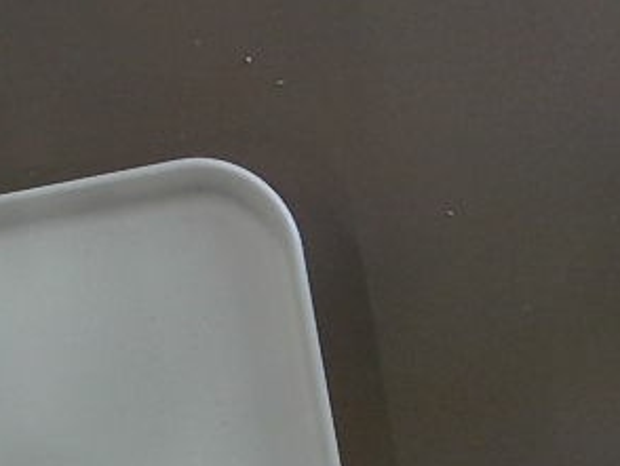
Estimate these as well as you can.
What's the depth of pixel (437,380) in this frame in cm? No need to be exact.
31
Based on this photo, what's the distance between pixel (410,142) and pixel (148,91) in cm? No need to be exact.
9
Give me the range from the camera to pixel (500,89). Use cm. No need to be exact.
31
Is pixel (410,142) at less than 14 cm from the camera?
no
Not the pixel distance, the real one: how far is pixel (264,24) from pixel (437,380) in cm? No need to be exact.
13
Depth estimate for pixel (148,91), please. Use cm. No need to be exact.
33
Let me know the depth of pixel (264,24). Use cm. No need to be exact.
32
